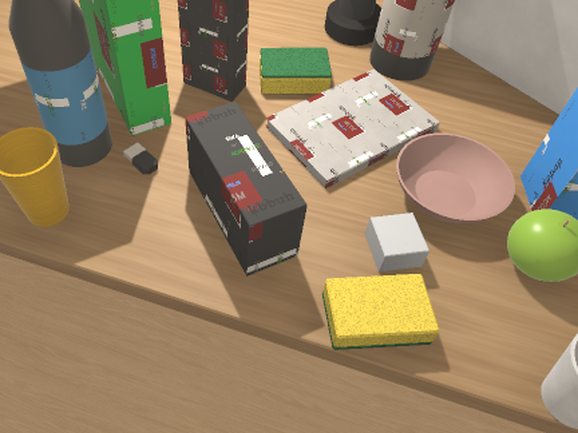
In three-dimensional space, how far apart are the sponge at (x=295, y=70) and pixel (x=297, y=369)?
846 mm.
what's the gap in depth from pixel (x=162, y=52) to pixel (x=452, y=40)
221 mm.
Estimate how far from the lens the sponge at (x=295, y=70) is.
748 mm.
